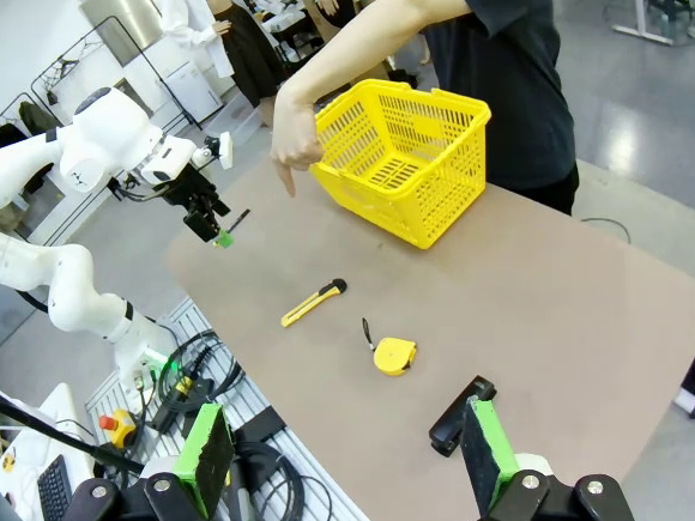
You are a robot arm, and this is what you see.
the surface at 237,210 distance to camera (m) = 1.15
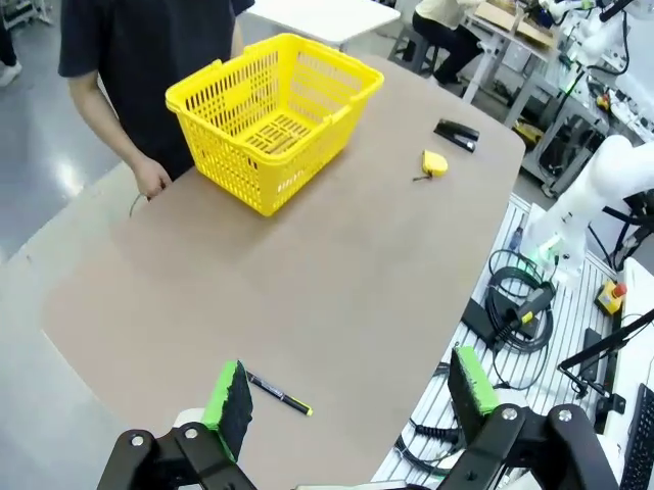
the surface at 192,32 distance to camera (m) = 0.64
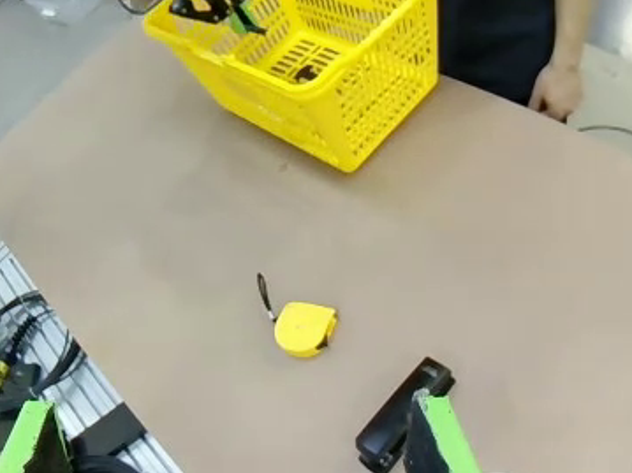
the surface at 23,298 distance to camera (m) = 1.04
